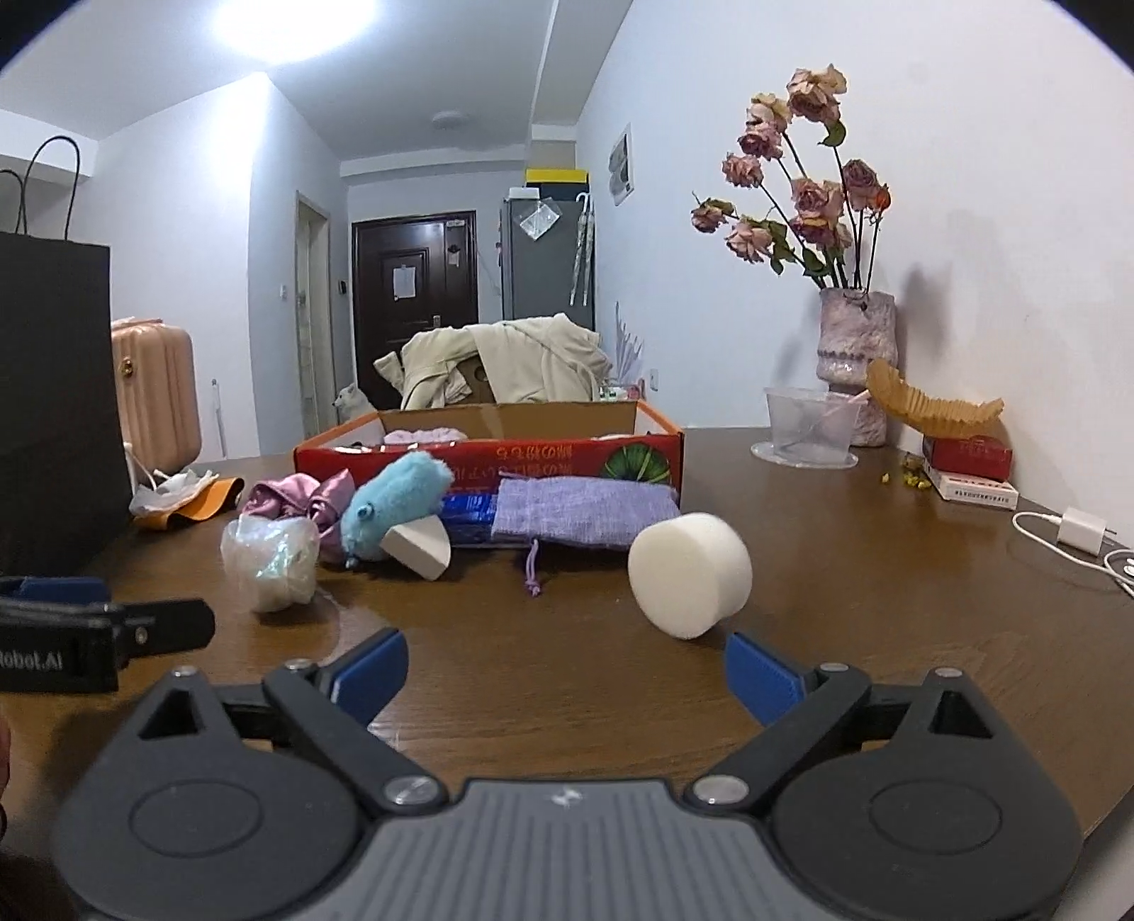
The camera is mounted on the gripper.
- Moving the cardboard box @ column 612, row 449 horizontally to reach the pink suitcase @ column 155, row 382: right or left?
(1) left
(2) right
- (1)
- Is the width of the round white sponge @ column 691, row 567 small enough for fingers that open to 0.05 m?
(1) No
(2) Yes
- (1)
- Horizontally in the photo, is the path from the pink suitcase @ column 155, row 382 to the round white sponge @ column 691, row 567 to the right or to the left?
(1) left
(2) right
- (2)
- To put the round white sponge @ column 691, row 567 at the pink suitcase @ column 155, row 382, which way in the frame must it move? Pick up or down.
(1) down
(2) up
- (2)
